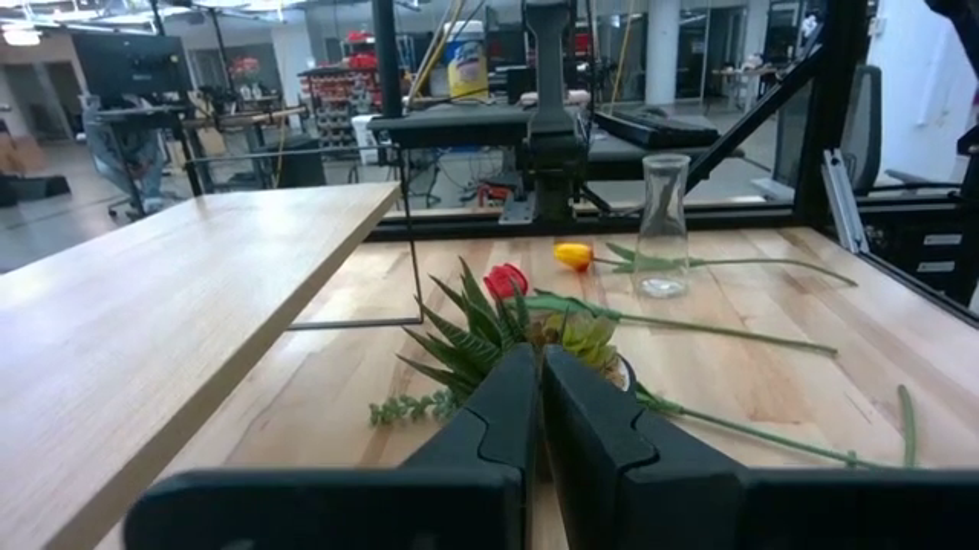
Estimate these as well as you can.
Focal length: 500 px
remaining gripper advance to the stem near column 745, row 335: 13 in
claw tip to the green leaf near column 484, row 353 distance: 7 in
the stem near column 745, row 335 L/R of the fingertips: Right
